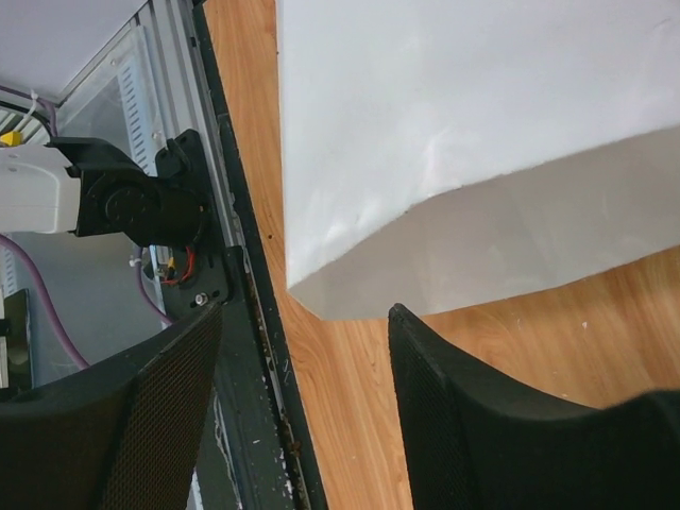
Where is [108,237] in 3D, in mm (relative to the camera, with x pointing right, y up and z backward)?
(-299, 23, -577)

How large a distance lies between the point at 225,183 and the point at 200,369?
38.0cm

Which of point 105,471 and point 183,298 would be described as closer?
point 105,471

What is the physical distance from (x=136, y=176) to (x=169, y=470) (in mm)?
339

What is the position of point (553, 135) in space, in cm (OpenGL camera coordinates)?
(6.0, 3.4, -13.1)

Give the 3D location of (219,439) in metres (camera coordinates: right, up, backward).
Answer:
(-0.120, -0.182, -0.447)

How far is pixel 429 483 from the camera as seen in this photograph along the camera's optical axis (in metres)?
0.09

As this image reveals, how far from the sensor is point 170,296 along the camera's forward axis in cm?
50.0

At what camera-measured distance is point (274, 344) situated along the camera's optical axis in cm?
43.3

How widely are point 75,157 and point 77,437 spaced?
0.37m

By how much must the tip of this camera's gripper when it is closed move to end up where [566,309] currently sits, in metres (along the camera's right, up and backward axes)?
(0.160, -0.017, -0.154)

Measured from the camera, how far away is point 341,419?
0.39 meters

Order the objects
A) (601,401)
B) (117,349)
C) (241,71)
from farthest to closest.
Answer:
1. (117,349)
2. (241,71)
3. (601,401)

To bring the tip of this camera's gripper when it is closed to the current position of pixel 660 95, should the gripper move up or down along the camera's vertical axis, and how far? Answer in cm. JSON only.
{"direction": "up", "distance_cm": 6.2}

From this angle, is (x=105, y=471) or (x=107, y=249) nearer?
(x=105, y=471)

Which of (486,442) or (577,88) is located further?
(577,88)

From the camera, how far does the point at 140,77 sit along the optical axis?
56.8 cm

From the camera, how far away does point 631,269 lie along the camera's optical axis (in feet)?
0.94

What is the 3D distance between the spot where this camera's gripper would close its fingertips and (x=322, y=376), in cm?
26.3

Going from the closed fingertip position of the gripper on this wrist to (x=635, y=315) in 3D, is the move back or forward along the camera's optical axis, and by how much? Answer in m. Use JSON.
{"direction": "forward", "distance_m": 0.135}

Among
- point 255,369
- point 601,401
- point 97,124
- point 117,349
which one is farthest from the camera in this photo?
point 97,124

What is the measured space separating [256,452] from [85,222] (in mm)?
257

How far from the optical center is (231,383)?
0.45m

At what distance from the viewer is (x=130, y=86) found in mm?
577

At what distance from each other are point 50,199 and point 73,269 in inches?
12.56

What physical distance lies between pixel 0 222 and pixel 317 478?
326 mm

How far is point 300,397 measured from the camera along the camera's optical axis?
0.41 metres
